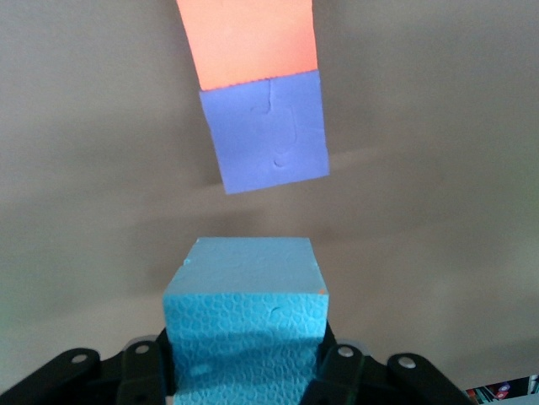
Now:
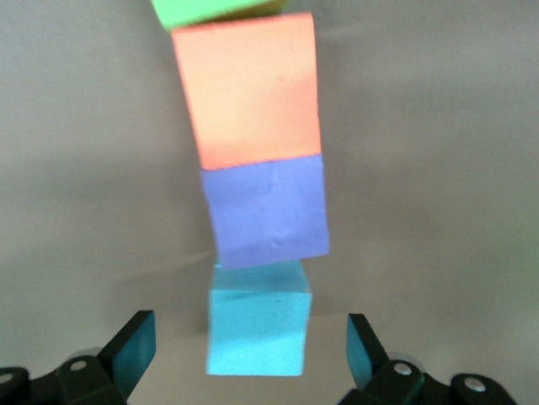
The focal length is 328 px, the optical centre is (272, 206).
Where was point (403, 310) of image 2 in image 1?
[406, 240]
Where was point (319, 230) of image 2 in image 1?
[319, 151]
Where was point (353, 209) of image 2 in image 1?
[355, 137]
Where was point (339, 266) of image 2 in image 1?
[343, 196]
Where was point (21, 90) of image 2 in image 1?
[13, 18]
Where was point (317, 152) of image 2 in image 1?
[315, 68]
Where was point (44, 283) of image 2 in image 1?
[61, 219]
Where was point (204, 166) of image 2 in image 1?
[201, 86]
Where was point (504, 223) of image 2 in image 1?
[511, 149]
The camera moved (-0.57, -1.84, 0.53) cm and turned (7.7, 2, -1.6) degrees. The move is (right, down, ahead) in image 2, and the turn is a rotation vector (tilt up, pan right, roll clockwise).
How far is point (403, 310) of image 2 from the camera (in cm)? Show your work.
In image 1: (406, 240)
Lens distortion: small
Corrected for the turn = (406, 240) rotated by (-7.7, -2, 1.6) degrees = (394, 288)
Parallax in y = 288 − 310 = -22 px
Pixels from centre = 288 − 206 = 82 px
Depth = (focal length × move down − pixels from centre × move ahead) / parallax = (328 × (-1.84) − 82 × 0.53) / (-22) = (-603.52 − 43.46) / (-22) = -646.98 / (-22) = 29.4 cm
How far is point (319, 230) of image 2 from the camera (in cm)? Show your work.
In image 1: (319, 151)
Lens distortion: small
Corrected for the turn = (319, 151) rotated by (-7.7, -2, 1.6) degrees = (308, 197)
Parallax in y = 197 − 230 = -33 px
Pixels from centre = 197 − 206 = -9 px
Depth = (focal length × move down − pixels from centre × move ahead) / parallax = (328 × (-1.84) − (-9) × 0.53) / (-33) = (-603.52 − (-4.77)) / (-33) = -598.75 / (-33) = 18.1 cm
